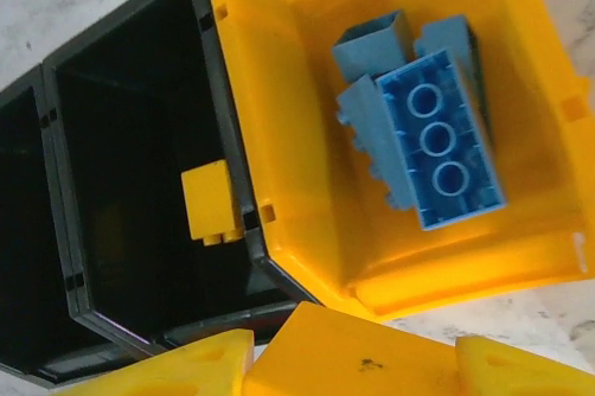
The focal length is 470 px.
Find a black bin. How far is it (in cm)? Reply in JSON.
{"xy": [27, 336], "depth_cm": 30.4}
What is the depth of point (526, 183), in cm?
21.3
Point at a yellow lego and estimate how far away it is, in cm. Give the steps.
Location: (215, 219)
Opposite edges: (205, 165), (219, 243)
Span in pixels = √((219 - 205)² + (243 - 165)²) = 79 px
Actual span ≈ 4.4 cm
Distance = focal length × actual span / span in pixels = 470 × 4.4 / 79 = 26.2 cm
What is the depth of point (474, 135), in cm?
17.1
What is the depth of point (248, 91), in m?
0.188
